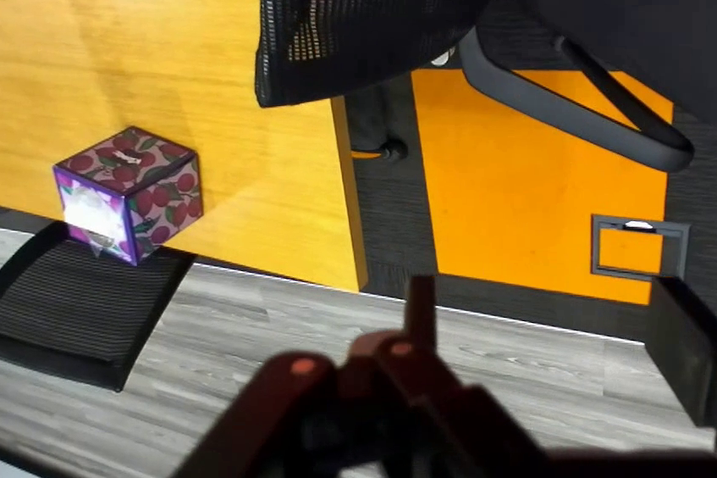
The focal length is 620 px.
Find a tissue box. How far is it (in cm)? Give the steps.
Position in the image: (129, 180)
Opposite edges: (69, 227), (197, 164)
Span in the image = sqrt((197 - 69)**2 + (227 - 164)**2) = 143 px
Physical span ~ 18.4 cm
Depth = focal length * physical span / span in the image = 620 * 18.4 / 143 = 79.8 cm
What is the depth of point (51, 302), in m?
1.12
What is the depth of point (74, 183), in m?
0.77
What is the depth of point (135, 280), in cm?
109.2
